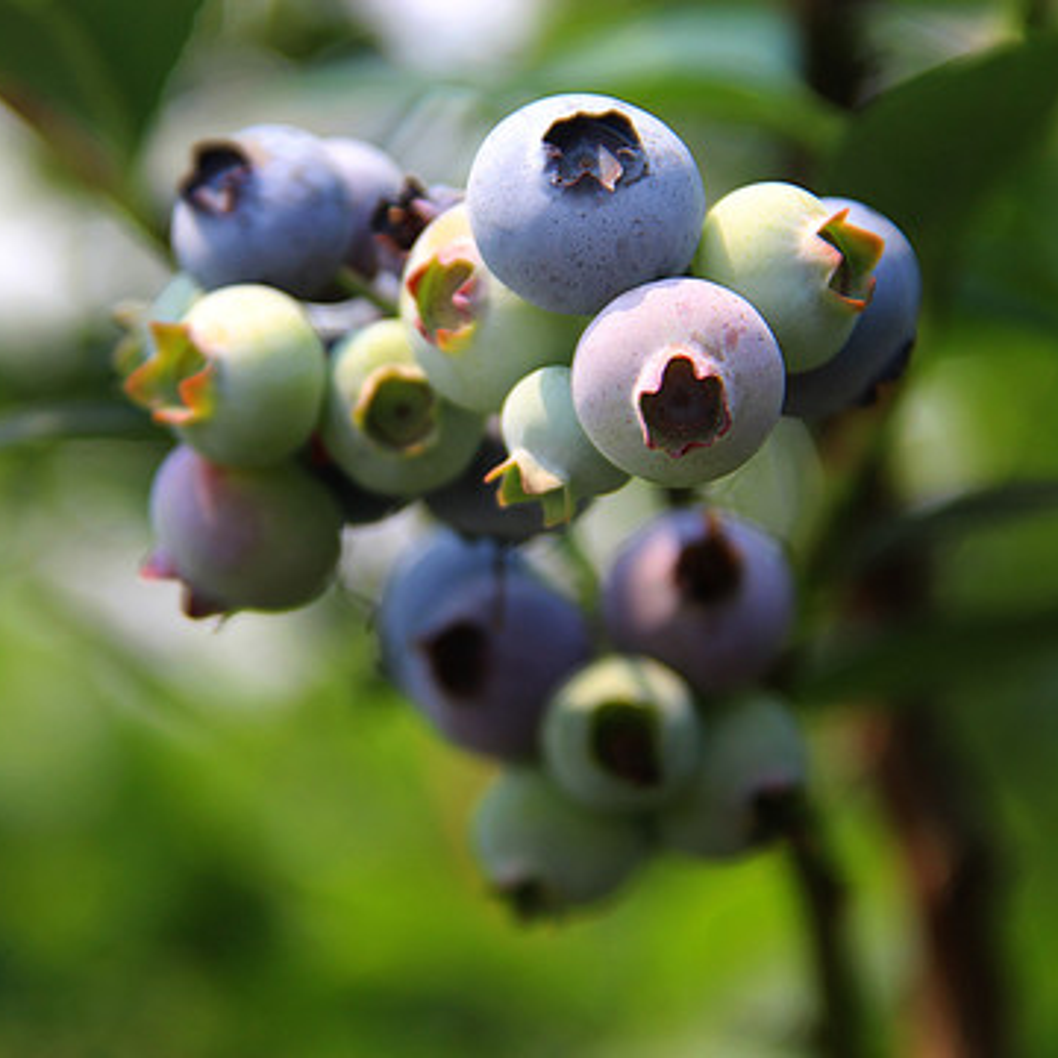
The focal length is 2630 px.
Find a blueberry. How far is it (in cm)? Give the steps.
Pixel: (583, 201)
Edge pixels: (468, 201), (703, 201)
Size in the image = 703 - 468 = 235 px
Actual size ≈ 1.4 cm
Distance = focal length · actual size / size in the image = 2630 · 1.4 / 235 = 15.7 cm
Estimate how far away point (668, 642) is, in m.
0.201
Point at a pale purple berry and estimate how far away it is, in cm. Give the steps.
Pixel: (677, 380)
Edge pixels: (574, 389), (783, 374)
Size in the image = √((783 - 574)² + (389 - 374)²) = 210 px
Actual size ≈ 1.2 cm
Distance = focal length · actual size / size in the image = 2630 · 1.2 / 210 = 15.0 cm
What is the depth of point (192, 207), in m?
0.186
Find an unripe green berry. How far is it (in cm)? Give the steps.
Pixel: (474, 318)
Edge pixels: (418, 239), (515, 383)
Size in the image = √((515 - 418)² + (383 - 239)²) = 174 px
Actual size ≈ 1.1 cm
Distance = focal length · actual size / size in the image = 2630 · 1.1 / 174 = 16.6 cm
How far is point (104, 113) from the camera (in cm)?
23.8
